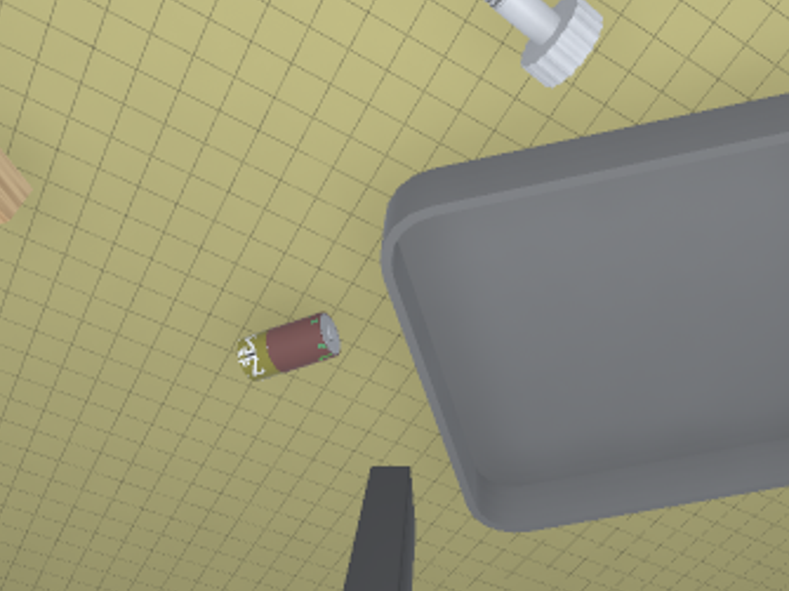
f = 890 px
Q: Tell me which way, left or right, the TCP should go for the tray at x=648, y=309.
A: right
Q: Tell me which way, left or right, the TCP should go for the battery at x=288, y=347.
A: left
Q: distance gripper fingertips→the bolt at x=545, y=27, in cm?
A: 28.6
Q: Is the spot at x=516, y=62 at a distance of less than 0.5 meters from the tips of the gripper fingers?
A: Yes.
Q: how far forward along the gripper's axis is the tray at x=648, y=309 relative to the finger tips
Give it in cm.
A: 31.3
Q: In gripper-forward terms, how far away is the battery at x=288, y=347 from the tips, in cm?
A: 28.7
